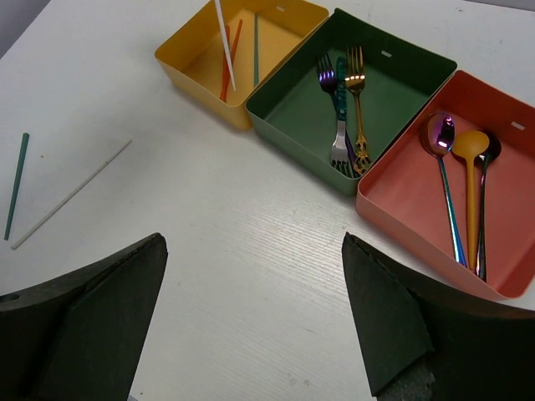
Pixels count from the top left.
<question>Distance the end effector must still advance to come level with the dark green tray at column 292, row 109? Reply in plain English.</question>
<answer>To be level with the dark green tray at column 292, row 109, the gripper must still advance 13.0 in.</answer>
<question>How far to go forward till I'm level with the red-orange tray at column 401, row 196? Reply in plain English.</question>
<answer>The approach-axis offset between the TCP and the red-orange tray at column 401, row 196 is 7.2 in.</answer>
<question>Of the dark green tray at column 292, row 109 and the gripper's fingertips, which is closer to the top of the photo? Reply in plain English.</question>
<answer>The dark green tray at column 292, row 109 is closer to the top edge than the gripper's fingertips.</answer>
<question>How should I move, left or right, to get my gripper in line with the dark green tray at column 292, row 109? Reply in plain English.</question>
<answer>In this image, the dark green tray at column 292, row 109 sits on the gripper's right.</answer>
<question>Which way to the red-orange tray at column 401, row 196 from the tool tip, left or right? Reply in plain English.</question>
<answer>The lateral correction needed for the red-orange tray at column 401, row 196 is to the right.</answer>
